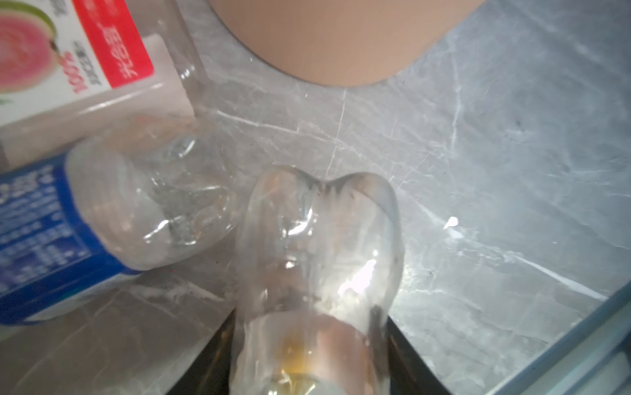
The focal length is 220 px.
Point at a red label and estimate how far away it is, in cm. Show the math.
Location: (106, 19)
Edge pixels: (92, 46), (135, 27)
Size in pixels = √((135 - 92)² + (46 - 27)²) = 47 px
Physical size ≈ 1.7 cm
Distance = focal length · physical size / size in pixels = 220 · 1.7 / 47 = 8.0 cm
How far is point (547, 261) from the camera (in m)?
0.186
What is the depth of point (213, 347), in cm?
6.9
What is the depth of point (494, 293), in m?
0.173
